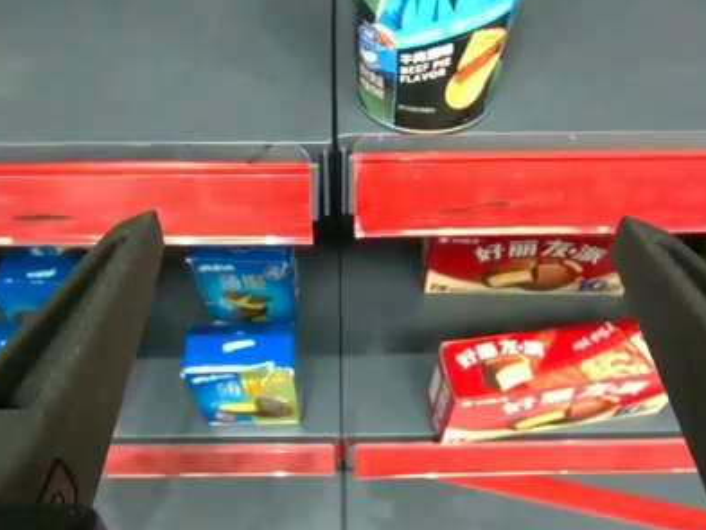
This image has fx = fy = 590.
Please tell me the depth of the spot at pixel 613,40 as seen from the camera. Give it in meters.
Approximately 0.320 m
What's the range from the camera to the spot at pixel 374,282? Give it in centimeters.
Approximately 72.7 cm
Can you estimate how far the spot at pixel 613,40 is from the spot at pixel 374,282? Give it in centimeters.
Approximately 44.8 cm
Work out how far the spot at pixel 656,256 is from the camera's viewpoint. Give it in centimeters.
Approximately 10.6 cm
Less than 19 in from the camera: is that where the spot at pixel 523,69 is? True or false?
True
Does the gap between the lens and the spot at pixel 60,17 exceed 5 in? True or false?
True
